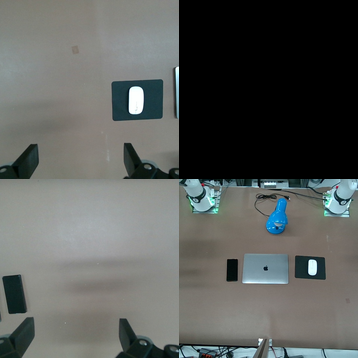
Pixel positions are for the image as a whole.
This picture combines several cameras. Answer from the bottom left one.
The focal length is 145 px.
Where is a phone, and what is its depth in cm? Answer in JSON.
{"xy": [14, 293], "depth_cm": 57.1}
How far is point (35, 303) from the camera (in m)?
0.582
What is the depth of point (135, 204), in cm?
51.2
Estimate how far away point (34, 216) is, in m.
0.526
